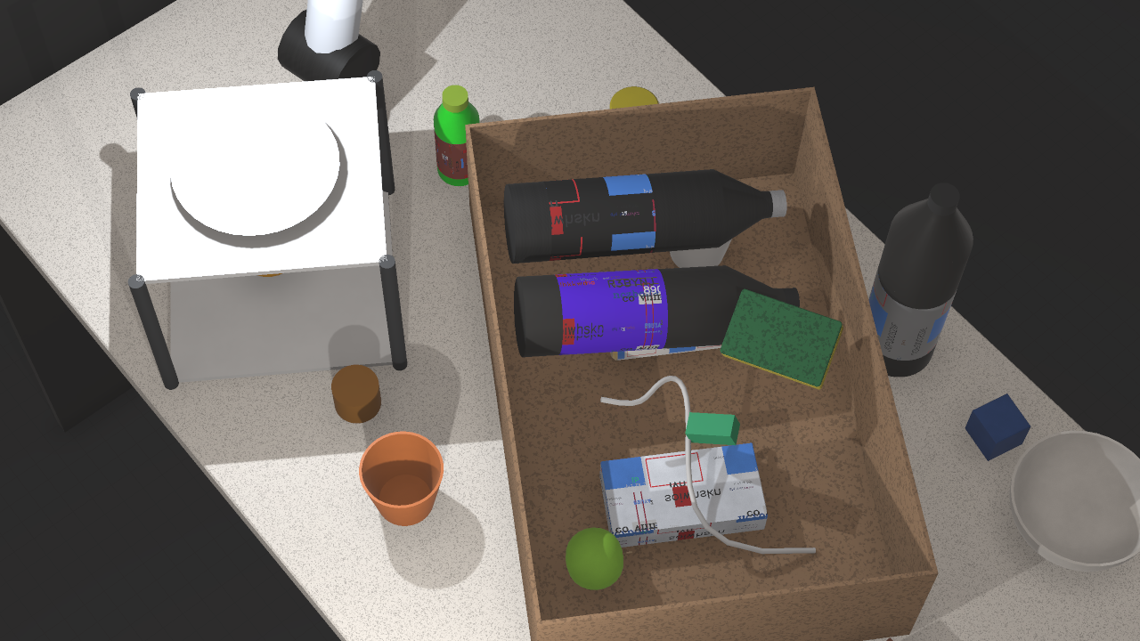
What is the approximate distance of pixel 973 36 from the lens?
3.445 metres

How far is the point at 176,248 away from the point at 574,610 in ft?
1.862

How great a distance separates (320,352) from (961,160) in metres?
1.486

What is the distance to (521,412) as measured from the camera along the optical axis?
2.185m

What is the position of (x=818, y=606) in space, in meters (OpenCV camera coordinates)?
(0.250, 0.288, 1.951)

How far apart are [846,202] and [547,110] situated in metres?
1.001

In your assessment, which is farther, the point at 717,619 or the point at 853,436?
the point at 853,436

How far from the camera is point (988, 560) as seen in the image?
210.9cm

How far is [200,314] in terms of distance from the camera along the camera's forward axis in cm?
223.8

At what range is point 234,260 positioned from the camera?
2020 millimetres

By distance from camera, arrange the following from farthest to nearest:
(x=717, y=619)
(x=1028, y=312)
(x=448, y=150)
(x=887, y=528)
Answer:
1. (x=1028, y=312)
2. (x=448, y=150)
3. (x=887, y=528)
4. (x=717, y=619)

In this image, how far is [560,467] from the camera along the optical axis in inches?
84.73

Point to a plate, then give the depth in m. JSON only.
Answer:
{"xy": [255, 166], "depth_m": 2.074}

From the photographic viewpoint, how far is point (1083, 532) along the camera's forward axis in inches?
83.55

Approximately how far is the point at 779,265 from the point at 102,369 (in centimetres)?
119.1

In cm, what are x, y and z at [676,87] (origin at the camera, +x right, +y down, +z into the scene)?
(13.3, -29.0, 241.8)

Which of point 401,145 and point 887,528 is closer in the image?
point 887,528

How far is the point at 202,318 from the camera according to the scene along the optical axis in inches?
88.00
